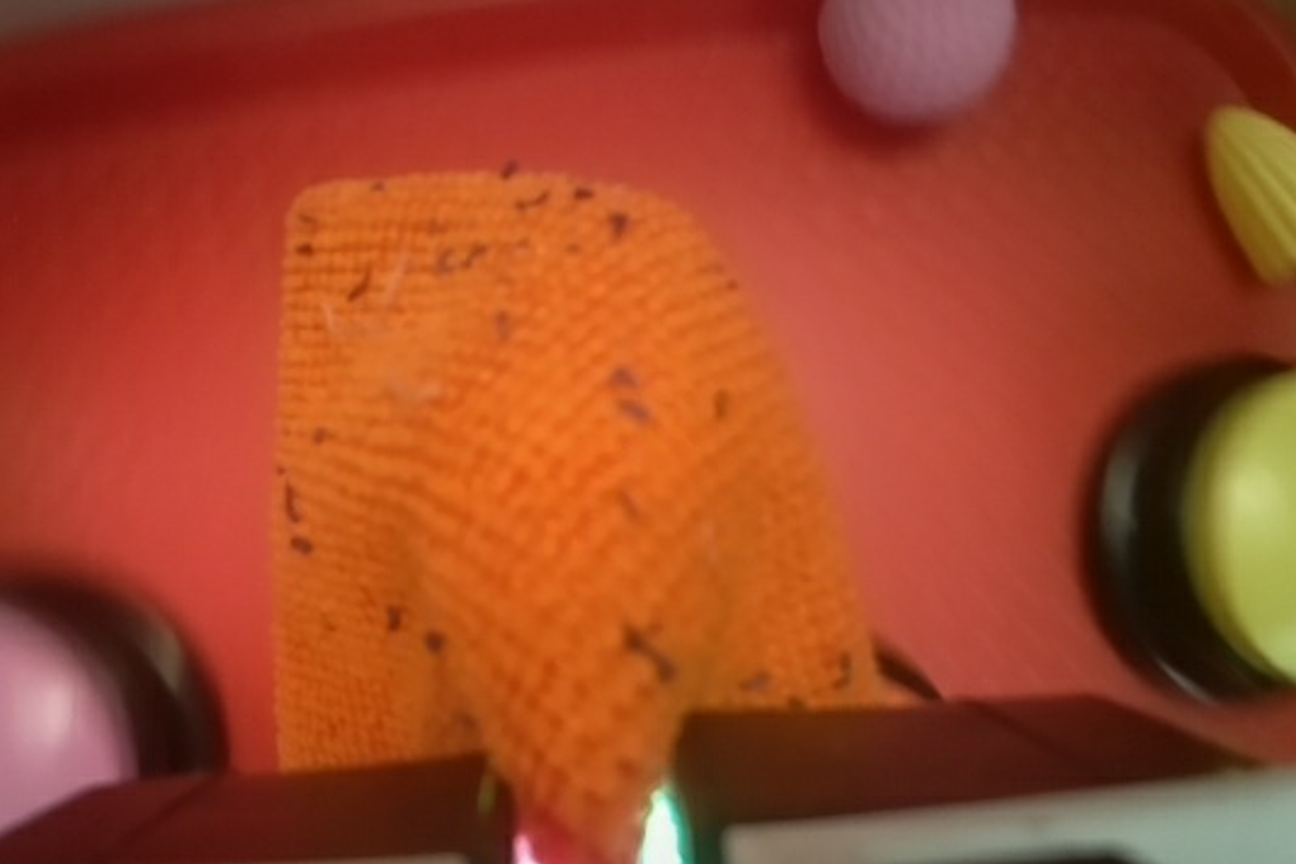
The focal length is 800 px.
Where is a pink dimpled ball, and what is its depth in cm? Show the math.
Pixel: (918, 20)
Opposite edges: (819, 33), (1015, 33)
Apparent size = 1015 − 819 = 196 px
Actual size ≈ 4.0 cm
Depth = focal length × actual size / apparent size = 800 × 4.0 / 196 = 16.3 cm
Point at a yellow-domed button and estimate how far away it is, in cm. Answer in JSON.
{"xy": [1294, 525], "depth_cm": 16.2}
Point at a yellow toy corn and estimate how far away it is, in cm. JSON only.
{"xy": [1280, 188], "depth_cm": 17.8}
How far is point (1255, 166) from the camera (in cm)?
18.1
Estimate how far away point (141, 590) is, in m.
0.171
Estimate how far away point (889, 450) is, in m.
0.186
